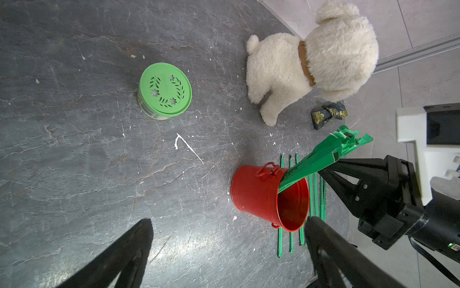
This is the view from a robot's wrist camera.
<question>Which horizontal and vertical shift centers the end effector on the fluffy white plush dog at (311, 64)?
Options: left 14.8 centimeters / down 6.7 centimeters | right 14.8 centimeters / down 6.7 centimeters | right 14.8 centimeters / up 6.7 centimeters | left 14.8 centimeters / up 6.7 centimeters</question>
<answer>right 14.8 centimeters / up 6.7 centimeters</answer>
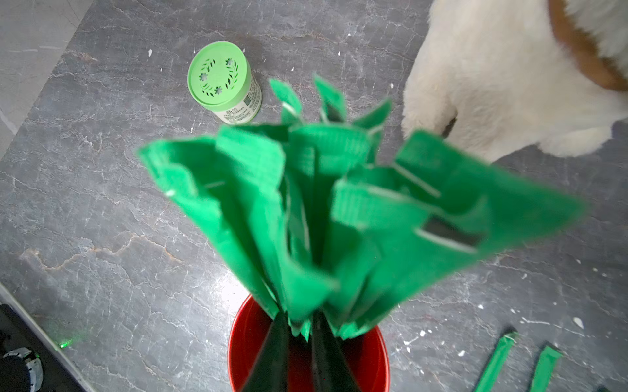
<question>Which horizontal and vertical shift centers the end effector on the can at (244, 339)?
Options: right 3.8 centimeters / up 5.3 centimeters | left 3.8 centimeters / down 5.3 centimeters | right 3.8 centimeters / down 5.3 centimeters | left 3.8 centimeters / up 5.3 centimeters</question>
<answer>left 3.8 centimeters / down 5.3 centimeters</answer>
